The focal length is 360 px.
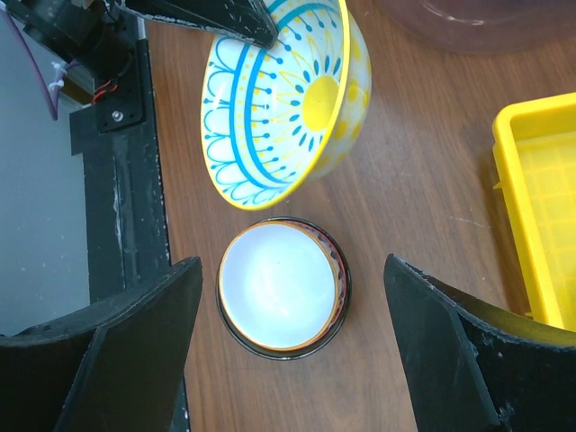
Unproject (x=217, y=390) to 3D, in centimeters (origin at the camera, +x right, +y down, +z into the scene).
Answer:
(-8.5, 18.5, 38.6)

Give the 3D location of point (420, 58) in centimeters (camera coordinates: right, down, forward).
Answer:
(14.5, -18.8, 40.7)

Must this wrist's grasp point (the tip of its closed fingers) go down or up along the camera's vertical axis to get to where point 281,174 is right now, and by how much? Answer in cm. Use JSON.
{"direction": "up", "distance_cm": 4.5}

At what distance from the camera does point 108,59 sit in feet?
1.487

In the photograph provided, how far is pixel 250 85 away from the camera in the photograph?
0.723ft

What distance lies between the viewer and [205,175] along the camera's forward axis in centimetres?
43.9

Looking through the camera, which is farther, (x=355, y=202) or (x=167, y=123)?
(x=167, y=123)

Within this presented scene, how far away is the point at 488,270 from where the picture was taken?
34.9cm

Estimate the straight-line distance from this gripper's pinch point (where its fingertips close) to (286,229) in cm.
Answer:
15.2

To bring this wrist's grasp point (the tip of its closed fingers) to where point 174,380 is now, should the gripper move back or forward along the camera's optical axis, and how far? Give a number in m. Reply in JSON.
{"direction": "back", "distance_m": 0.035}

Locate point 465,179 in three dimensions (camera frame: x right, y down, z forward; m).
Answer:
(0.180, -0.044, 0.371)

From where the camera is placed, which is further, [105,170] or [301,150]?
[105,170]

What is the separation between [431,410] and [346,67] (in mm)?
118

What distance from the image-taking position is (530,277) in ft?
0.991

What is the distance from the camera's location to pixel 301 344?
0.297 meters

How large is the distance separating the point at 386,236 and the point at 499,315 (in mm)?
298

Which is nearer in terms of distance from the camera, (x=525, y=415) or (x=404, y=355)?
(x=525, y=415)

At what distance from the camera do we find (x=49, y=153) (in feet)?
1.618

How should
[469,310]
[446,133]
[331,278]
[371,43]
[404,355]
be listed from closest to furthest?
[469,310]
[404,355]
[331,278]
[446,133]
[371,43]

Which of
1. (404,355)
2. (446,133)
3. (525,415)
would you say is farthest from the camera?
(446,133)

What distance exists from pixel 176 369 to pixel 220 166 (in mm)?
121

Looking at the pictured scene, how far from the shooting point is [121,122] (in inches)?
18.56

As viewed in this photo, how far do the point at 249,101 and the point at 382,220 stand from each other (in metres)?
0.214

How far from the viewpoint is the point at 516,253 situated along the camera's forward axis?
347mm

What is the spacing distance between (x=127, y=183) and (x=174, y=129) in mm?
93

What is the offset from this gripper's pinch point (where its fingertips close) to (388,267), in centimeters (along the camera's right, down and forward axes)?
(3.9, 0.1, -0.8)

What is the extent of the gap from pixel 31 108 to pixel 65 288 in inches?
11.05
